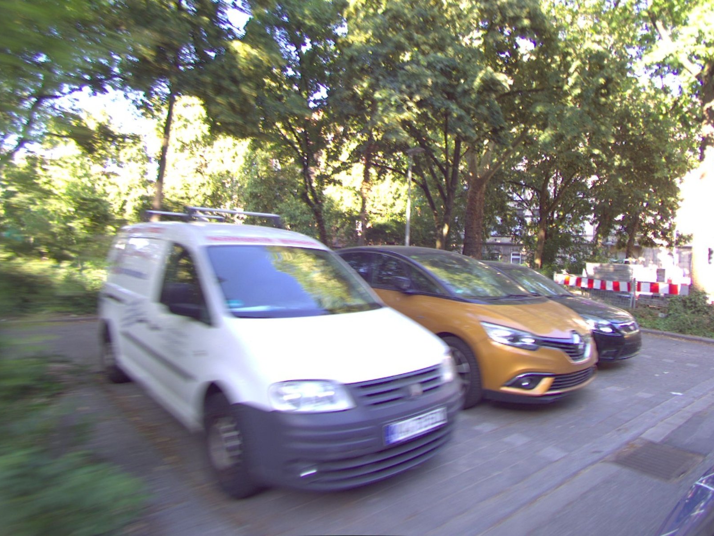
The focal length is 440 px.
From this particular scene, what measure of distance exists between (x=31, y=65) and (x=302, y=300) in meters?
2.28

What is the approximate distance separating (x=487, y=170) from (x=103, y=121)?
19.9 metres

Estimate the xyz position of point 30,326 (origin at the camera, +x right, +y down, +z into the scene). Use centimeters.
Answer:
(-573, 98, 772)

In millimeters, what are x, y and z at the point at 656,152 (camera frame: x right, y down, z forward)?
(12700, -4706, 18843)

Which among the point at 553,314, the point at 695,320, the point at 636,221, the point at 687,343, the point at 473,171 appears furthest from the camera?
the point at 636,221

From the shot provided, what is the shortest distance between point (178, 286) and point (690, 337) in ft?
32.8

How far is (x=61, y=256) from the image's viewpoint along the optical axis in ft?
34.5

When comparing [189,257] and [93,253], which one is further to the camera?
[189,257]

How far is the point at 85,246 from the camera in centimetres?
177

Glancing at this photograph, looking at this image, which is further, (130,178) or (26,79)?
(130,178)

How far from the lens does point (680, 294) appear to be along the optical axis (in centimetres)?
1026

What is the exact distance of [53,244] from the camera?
34.5 ft

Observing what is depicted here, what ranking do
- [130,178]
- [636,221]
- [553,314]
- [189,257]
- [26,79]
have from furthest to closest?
[130,178], [636,221], [553,314], [189,257], [26,79]

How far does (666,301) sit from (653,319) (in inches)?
80.0

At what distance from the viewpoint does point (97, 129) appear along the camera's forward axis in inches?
76.1

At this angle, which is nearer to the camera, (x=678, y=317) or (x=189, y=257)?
(x=189, y=257)

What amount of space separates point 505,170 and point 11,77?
24116mm

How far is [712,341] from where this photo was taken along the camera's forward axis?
869 centimetres

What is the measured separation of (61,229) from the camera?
10490 mm

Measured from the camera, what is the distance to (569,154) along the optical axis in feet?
56.9

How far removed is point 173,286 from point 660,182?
20702 mm

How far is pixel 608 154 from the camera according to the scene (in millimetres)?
19861

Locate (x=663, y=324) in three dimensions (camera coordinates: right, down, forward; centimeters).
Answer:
(668, 119, 974)
